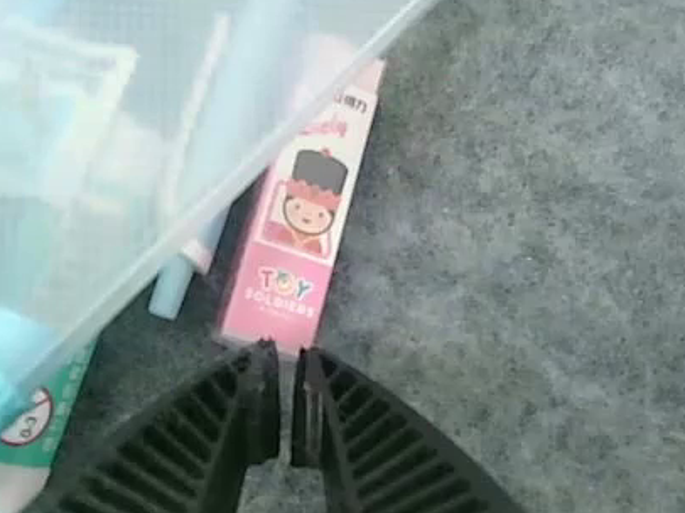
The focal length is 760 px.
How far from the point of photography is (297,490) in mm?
139

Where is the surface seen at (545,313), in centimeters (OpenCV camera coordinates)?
(4.0, 1.1, 15.1)

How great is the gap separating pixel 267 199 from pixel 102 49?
0.043 meters

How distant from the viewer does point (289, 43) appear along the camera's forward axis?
0.146m

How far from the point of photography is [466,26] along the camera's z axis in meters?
0.159

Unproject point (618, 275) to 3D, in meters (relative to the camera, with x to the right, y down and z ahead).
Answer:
(0.056, 0.004, 0.154)

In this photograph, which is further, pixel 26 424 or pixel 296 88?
pixel 296 88

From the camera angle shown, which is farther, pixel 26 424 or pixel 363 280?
pixel 363 280

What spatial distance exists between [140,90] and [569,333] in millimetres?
94

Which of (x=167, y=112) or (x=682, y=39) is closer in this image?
(x=167, y=112)

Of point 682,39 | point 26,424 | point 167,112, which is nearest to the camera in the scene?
point 26,424

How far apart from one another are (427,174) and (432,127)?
10 mm

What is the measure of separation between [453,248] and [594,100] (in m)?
0.045

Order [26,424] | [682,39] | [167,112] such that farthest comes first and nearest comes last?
[682,39] → [167,112] → [26,424]

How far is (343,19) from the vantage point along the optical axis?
14.9cm

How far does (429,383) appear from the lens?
14.5 cm

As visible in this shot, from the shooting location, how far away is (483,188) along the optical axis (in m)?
0.153

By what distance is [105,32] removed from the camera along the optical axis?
0.462 ft

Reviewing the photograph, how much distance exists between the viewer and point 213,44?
0.143 metres

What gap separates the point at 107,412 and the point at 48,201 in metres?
0.039

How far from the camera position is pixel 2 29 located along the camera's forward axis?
0.453ft

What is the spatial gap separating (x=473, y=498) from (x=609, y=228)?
0.267ft

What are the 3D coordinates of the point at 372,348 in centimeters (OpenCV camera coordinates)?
(0.6, 1.7, 14.5)
